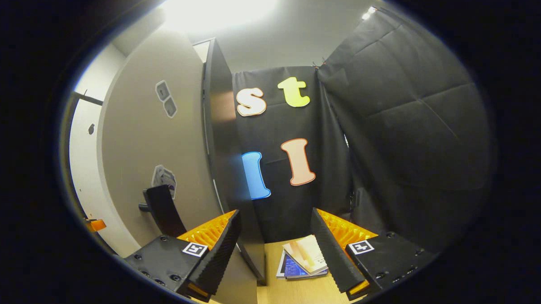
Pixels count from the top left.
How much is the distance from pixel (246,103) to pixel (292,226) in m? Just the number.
0.923

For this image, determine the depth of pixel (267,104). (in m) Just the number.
0.878

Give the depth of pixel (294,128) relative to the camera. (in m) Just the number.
0.867

